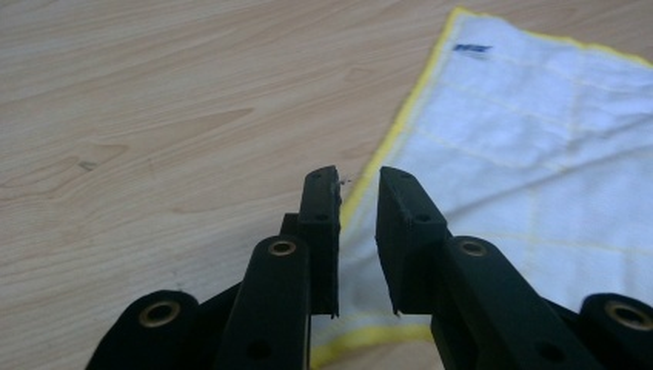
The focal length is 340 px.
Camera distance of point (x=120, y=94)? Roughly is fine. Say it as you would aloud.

Twenty-one centimetres

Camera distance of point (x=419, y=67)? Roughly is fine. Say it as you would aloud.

Twenty-three centimetres

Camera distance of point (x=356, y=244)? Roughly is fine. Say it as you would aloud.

Sixteen centimetres

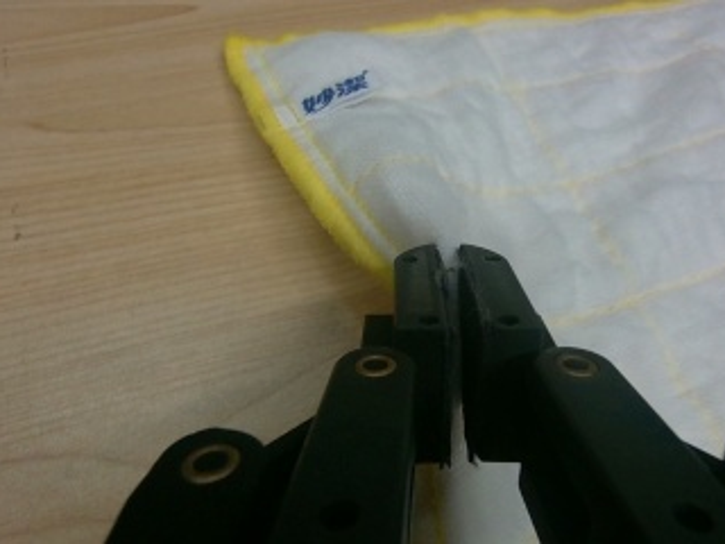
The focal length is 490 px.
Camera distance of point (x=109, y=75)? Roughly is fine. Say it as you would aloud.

Seventeen centimetres

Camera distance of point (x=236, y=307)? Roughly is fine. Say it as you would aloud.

Thirteen centimetres

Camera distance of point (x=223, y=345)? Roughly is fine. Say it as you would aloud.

Twelve centimetres

